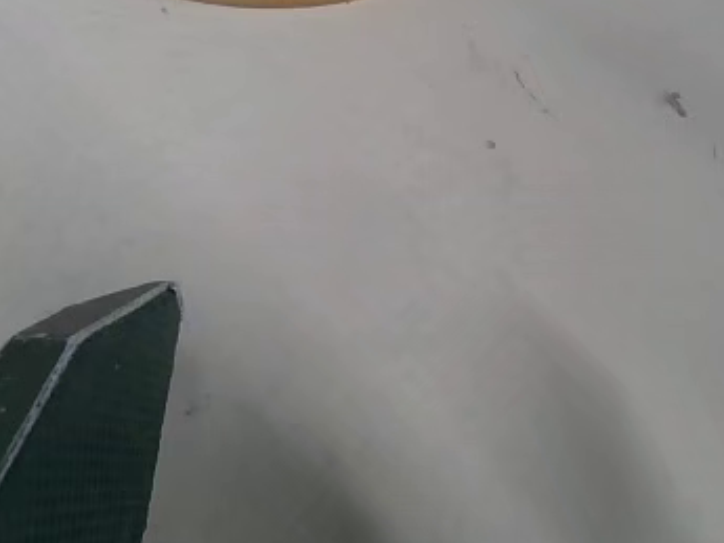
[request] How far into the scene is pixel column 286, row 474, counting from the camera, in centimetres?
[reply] Roughly 12.6 centimetres from the viewpoint.
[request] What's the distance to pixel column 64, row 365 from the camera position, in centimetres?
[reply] Looks like 7.2 centimetres.
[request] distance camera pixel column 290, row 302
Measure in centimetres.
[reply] Depth: 14.7 centimetres.
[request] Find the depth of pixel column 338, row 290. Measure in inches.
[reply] It's 5.9 inches away.
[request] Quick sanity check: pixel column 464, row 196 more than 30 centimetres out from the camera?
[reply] No
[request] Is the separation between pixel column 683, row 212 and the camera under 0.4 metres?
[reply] Yes
